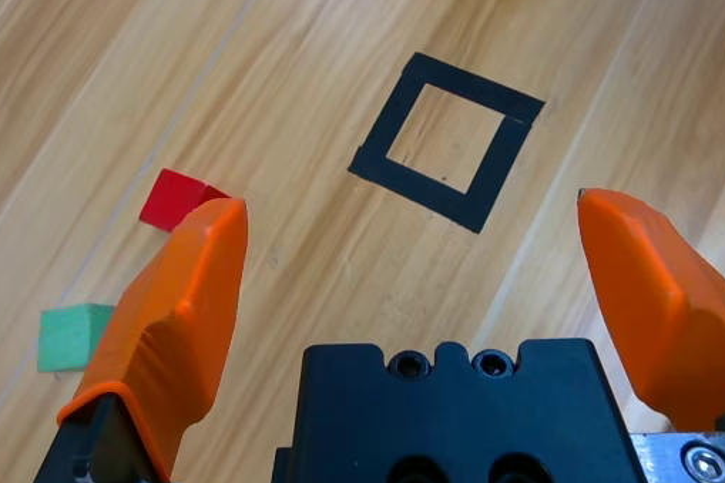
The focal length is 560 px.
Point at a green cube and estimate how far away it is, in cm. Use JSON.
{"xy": [71, 334], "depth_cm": 36.7}
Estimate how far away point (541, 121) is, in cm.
37.5
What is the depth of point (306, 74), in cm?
43.1
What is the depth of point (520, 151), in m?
0.373
